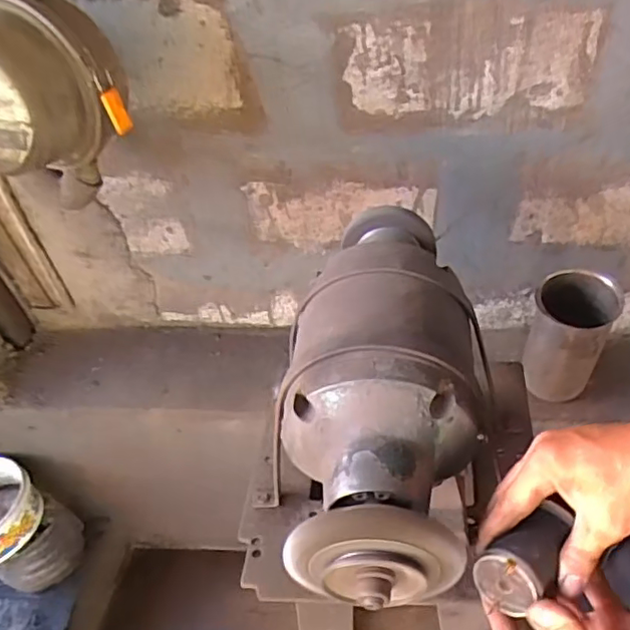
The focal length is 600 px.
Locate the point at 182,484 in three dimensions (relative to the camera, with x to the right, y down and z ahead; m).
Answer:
(-0.272, 0.361, 1.284)

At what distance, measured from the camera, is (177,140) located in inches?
38.02

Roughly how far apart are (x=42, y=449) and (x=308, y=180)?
760 mm

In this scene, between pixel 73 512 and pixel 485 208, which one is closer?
pixel 485 208

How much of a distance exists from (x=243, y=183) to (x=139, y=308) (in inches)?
14.36

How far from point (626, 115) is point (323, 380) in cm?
66.0

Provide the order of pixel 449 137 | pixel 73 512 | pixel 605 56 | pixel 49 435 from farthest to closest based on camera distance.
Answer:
1. pixel 73 512
2. pixel 49 435
3. pixel 449 137
4. pixel 605 56

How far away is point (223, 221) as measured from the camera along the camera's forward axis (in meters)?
1.05

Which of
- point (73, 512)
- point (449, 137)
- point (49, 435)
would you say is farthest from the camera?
point (73, 512)

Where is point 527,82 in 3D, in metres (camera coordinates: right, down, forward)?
(0.293, -0.314, 0.812)

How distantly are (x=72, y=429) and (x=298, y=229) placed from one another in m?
0.57

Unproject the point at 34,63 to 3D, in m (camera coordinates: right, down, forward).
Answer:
(-0.269, -0.244, 0.665)

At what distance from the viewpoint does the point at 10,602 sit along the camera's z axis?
4.295ft

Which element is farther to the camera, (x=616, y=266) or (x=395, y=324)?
(x=616, y=266)

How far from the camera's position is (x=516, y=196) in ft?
3.06

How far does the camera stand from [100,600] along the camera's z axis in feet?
4.34

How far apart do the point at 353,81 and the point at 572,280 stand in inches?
17.56

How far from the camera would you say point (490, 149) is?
2.899 feet

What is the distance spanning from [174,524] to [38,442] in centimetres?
36.4

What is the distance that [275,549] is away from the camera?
0.58m

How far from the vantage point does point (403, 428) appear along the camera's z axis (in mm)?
428

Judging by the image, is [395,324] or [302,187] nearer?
[395,324]

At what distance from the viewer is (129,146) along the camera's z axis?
0.99m
